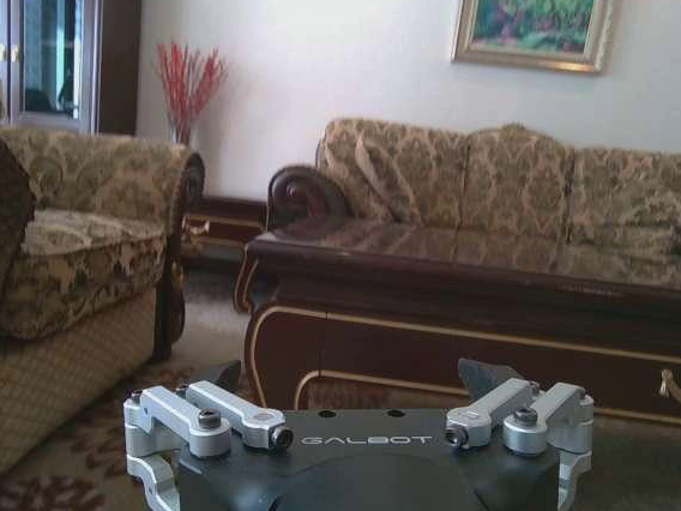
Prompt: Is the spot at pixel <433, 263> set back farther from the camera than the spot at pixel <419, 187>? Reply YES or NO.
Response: NO.

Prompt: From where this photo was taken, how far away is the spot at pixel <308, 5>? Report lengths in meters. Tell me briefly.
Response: Depth: 2.67 metres.

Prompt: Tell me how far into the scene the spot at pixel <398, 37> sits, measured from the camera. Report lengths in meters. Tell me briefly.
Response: Somewhere near 2.66 metres.

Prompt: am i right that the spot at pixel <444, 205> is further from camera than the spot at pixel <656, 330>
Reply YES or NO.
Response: YES.

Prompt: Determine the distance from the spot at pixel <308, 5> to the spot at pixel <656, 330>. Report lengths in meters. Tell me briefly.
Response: Best guess: 2.57 metres.

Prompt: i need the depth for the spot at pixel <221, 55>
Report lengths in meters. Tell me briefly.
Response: 2.72 metres, roughly.

